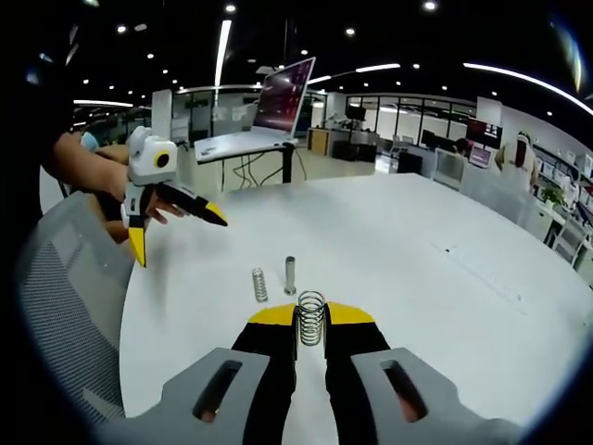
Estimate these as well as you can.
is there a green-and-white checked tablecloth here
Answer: no
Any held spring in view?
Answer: yes
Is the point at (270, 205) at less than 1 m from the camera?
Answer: yes
